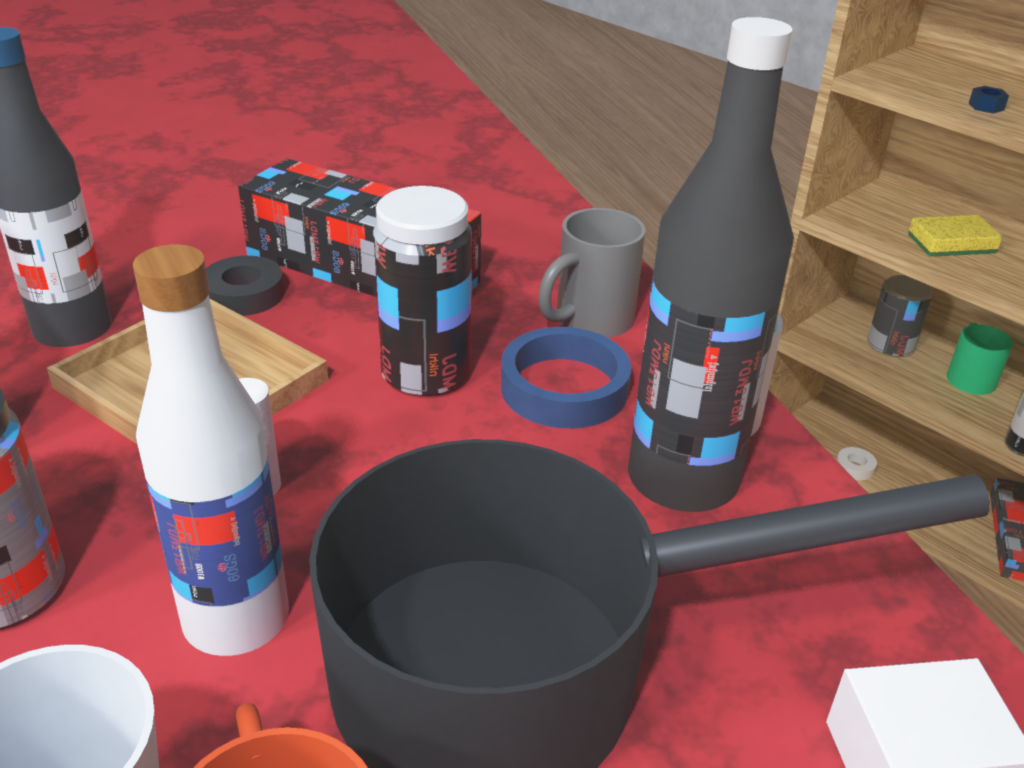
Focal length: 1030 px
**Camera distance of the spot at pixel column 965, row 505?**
about 509 millimeters

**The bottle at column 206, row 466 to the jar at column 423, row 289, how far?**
about 251 millimeters

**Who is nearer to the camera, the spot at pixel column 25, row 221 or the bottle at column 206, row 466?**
the bottle at column 206, row 466

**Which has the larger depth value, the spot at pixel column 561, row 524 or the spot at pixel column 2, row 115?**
the spot at pixel column 2, row 115

